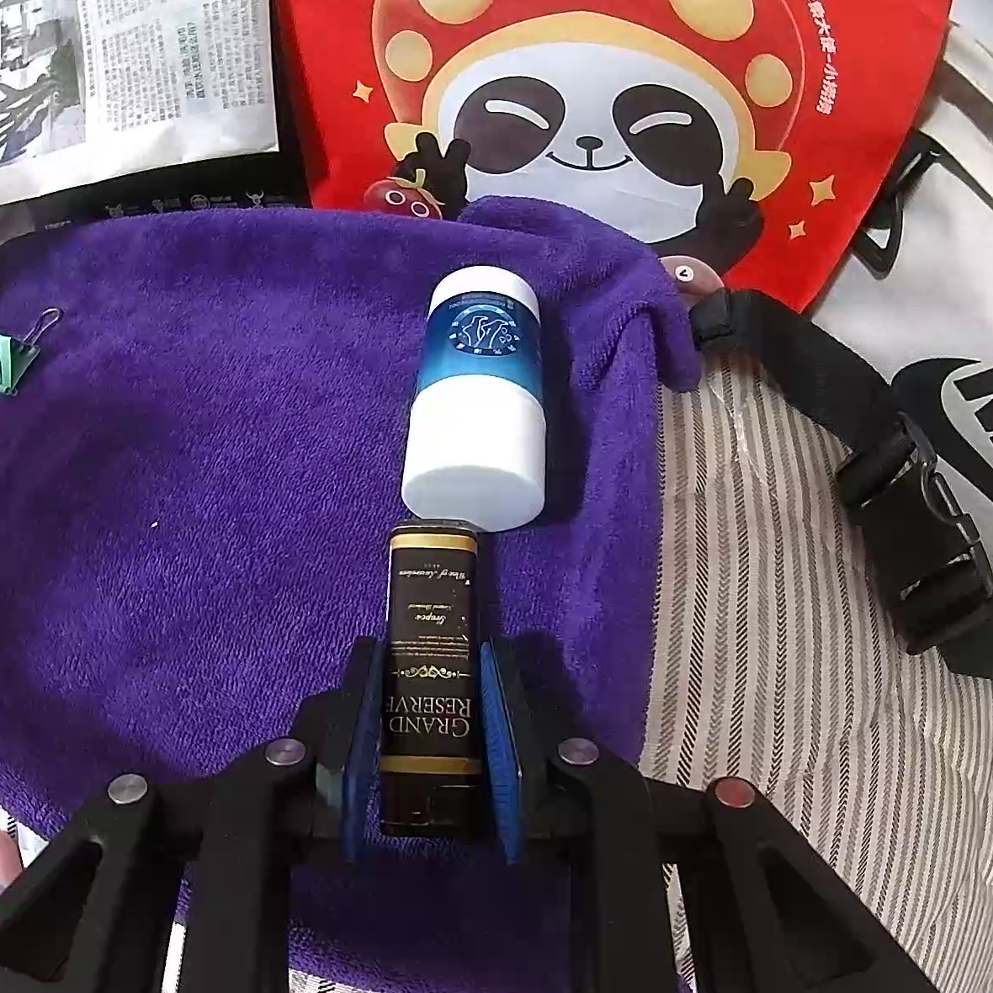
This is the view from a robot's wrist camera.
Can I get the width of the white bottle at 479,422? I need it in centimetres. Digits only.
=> 3.2
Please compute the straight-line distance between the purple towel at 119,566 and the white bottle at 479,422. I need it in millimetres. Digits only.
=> 115
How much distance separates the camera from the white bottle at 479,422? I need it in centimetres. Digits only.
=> 12.0
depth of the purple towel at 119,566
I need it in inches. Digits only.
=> 5.5
